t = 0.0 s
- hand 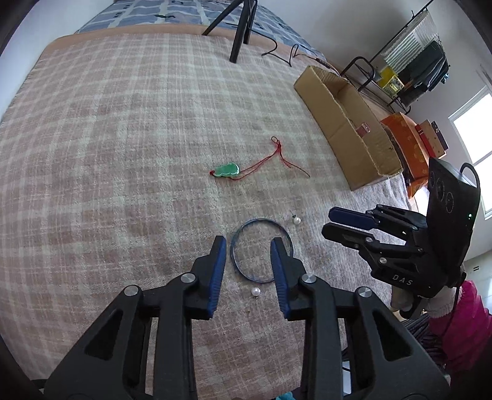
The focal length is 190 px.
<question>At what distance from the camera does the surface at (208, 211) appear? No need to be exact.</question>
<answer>7 inches</answer>
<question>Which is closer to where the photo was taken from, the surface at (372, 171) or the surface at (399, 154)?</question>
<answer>the surface at (372, 171)</answer>
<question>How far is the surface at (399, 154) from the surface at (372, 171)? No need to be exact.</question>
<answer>66 inches</answer>
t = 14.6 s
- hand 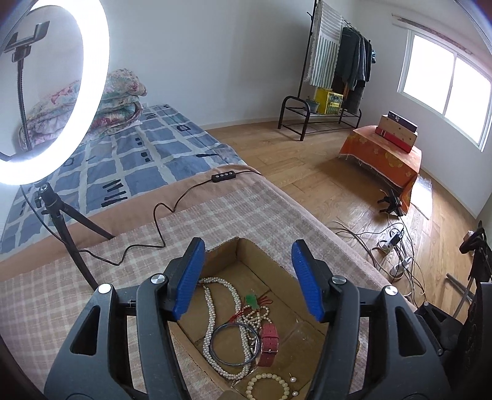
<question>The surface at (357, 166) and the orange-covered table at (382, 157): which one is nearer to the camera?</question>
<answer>the orange-covered table at (382, 157)</answer>
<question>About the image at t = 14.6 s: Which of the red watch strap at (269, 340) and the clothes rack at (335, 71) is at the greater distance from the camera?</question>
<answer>the clothes rack</answer>
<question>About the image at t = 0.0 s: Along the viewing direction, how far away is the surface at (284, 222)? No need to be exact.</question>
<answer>8 inches</answer>
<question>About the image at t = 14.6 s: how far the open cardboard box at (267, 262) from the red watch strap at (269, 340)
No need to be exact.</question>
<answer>5 inches</answer>
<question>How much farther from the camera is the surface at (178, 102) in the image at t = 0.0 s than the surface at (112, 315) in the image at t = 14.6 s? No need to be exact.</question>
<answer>7 inches</answer>
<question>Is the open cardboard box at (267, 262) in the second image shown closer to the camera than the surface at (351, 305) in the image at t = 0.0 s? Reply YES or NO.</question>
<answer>NO</answer>
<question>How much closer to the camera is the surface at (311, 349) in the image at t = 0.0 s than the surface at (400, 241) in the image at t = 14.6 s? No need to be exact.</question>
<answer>27 inches</answer>
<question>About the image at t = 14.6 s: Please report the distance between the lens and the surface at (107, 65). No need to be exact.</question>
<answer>5 inches</answer>
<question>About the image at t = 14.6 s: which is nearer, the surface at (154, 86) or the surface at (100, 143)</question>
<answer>the surface at (100, 143)</answer>
